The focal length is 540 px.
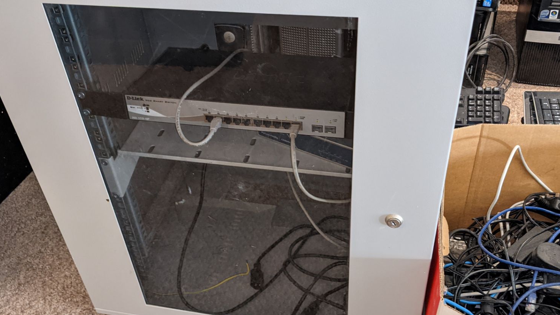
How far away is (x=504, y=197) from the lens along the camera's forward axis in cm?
88

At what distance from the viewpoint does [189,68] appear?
663 mm

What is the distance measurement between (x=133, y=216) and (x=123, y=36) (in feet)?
0.97

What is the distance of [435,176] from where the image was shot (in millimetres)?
622

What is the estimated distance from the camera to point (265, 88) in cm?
65

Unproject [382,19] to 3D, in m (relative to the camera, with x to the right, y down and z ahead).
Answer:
(0.10, -0.13, 0.52)

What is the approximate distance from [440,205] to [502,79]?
0.56 m

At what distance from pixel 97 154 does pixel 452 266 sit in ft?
1.67

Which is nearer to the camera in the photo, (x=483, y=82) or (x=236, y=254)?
(x=236, y=254)

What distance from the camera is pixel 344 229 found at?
0.73 meters

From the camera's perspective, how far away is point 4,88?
0.68 meters

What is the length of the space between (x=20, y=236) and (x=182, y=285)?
0.45 meters

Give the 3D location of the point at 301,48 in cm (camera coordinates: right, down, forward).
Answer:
(2, -12, 61)

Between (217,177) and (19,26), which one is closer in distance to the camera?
(19,26)

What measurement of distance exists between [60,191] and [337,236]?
1.32 ft

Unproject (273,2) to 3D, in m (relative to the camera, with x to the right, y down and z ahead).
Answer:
(-0.01, -0.15, 0.54)

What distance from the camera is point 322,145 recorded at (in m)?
0.68

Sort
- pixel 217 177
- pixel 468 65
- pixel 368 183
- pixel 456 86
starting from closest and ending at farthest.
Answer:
pixel 456 86 < pixel 368 183 < pixel 217 177 < pixel 468 65

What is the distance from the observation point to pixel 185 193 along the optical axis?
0.81 m

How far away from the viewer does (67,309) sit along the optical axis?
3.29 ft

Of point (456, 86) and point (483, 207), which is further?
point (483, 207)

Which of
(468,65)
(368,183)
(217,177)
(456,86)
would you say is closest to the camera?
(456,86)
